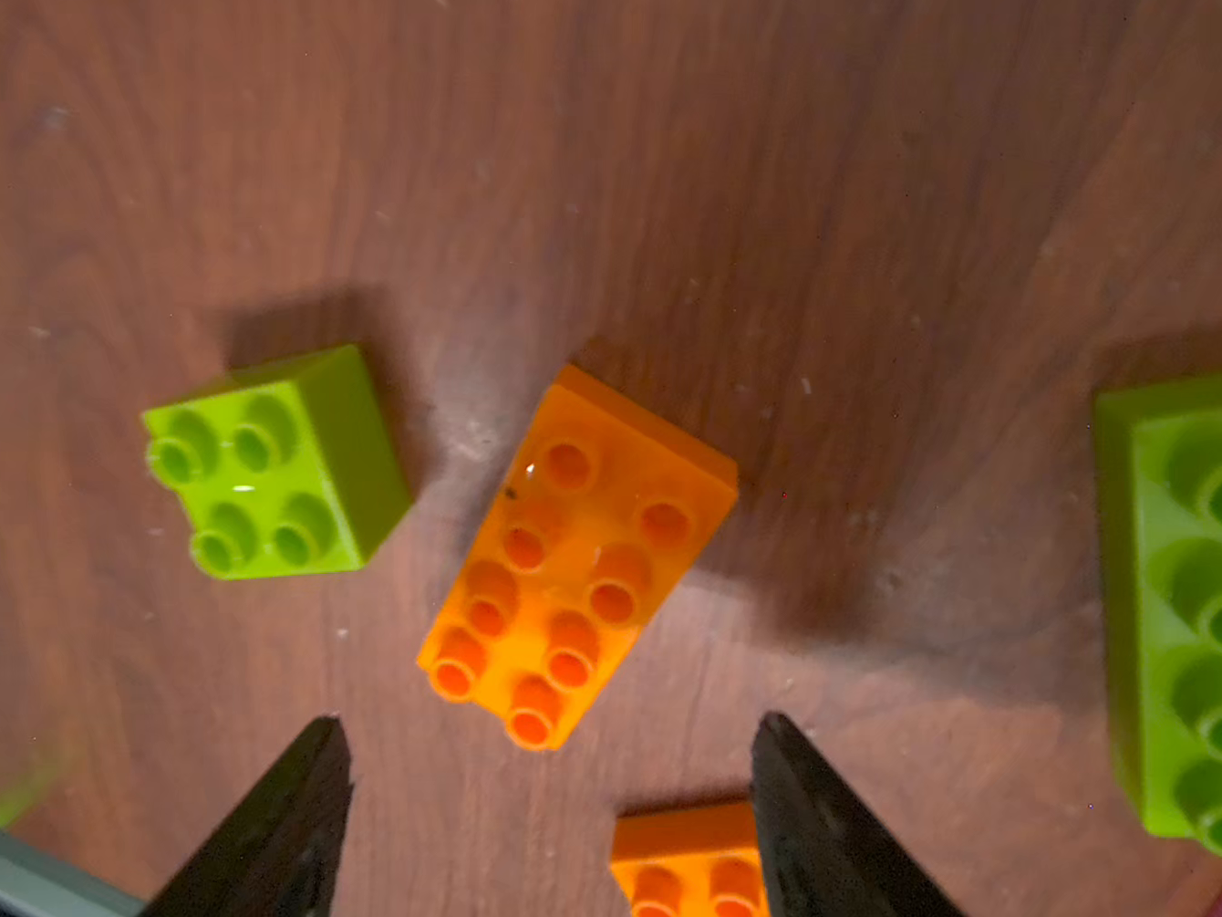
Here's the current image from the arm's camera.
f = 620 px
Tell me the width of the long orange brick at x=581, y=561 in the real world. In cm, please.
3.1 centimetres
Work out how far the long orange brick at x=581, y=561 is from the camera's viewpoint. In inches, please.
3.9 inches
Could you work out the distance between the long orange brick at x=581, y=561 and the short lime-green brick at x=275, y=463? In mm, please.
50 millimetres
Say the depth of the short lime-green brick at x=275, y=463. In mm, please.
95 millimetres
